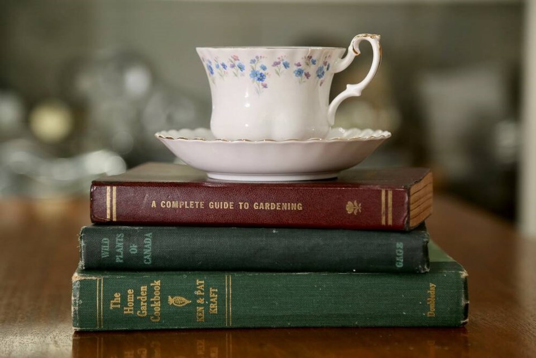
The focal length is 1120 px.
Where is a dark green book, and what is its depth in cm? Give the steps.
Position in the image: (271, 298)
Edges: (72, 301), (466, 295)
Apparent size = √((466 - 72)² + (301 - 295)²) = 394 px
Actual size ≈ 23.4 cm
Depth = focal length × actual size / apparent size = 1120 × 23.4 / 394 = 66.5 cm
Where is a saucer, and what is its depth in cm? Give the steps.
Position in the image: (272, 154)
Edges: (175, 154), (389, 136)
Apparent size = √((389 - 175)² + (154 - 136)²) = 215 px
Actual size ≈ 13.0 cm
Depth = focal length × actual size / apparent size = 1120 × 13.0 / 215 = 67.7 cm
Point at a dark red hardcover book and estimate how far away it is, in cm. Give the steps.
Position in the image: (263, 199)
Edges: (93, 199), (431, 199)
Apparent size = 431 - 93 = 338 px
Actual size ≈ 20.2 cm
Depth = focal length × actual size / apparent size = 1120 × 20.2 / 338 = 66.9 cm
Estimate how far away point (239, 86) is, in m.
0.703
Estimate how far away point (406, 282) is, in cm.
66.8
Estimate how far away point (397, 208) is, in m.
0.661
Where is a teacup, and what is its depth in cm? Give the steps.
Position in the image: (278, 89)
Edges: (213, 100), (376, 72)
Apparent size = √((376 - 213)² + (100 - 72)²) = 165 px
Actual size ≈ 10.3 cm
Depth = focal length × actual size / apparent size = 1120 × 10.3 / 165 = 69.9 cm
